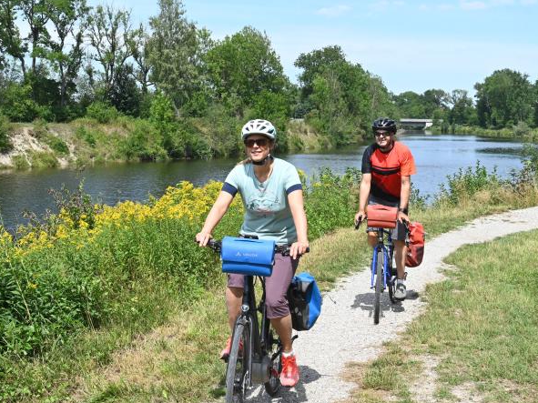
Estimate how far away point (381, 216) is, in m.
7.27
